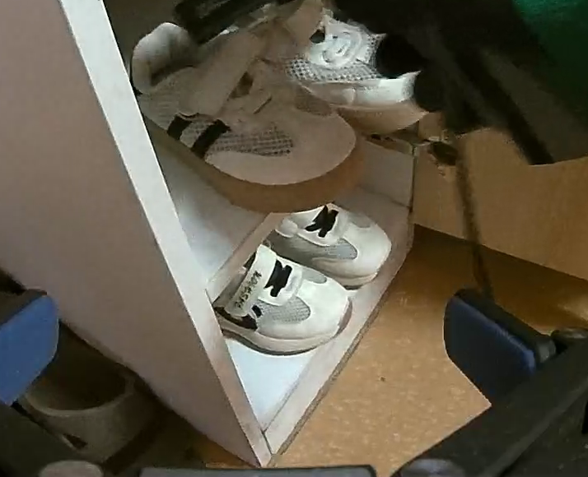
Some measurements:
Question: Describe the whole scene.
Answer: A small pale shelf unit stands on a tan speckled floor, holding light-coloured sneakers on two levels. Dark gripper parts with blue pads show at the lower left and right, and another dark mechanical part reaches in from the top right. A pale round container sits in the shadow at the lower left.

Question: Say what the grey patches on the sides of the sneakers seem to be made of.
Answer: Mesh fabric

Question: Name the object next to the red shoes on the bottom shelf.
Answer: The shoes on the bottom shelf are white, not red; the shelf's side panel is next to them.

Question: does the point at [254, 290] sit further than 1 m away from the lens
Answer: No.

